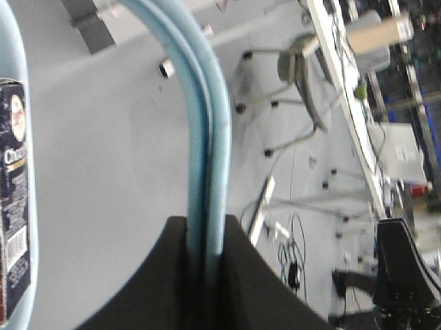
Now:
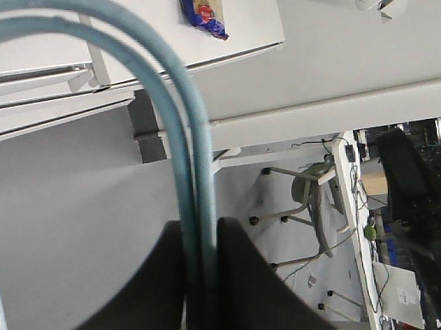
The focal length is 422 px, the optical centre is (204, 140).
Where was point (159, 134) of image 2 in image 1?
[99, 15]
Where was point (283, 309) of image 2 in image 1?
on the gripper
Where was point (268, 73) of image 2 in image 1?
out of view
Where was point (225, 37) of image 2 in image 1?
out of view
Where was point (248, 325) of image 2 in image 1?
on the gripper
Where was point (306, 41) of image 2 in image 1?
out of view
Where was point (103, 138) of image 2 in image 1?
[31, 28]
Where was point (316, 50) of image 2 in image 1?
out of view
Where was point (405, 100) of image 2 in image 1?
out of view
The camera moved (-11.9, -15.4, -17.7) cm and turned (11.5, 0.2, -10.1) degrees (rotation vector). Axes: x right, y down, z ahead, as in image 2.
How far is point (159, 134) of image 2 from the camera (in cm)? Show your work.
In image 1: (99, 15)
Lens distortion: small
Corrected for the turn = (99, 15) rotated by (-11.5, -0.2, 10.1) degrees = (117, 87)
Parallax in y = 87 − 134 = -47 px
Pixels from centre = 87 − 140 = -53 px
Depth = (focal length × move down − pixels from centre × move ahead) / parallax = (422 × (-15.4) − (-53) × (-17.7)) / (-47) = (-6498.8 − 938.1) / (-47) = -7436.9 / (-47) = 158.2 cm
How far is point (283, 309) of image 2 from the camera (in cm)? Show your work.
In image 1: it moves with the camera, so can't triangulate
Depth ≈ 7.0 cm
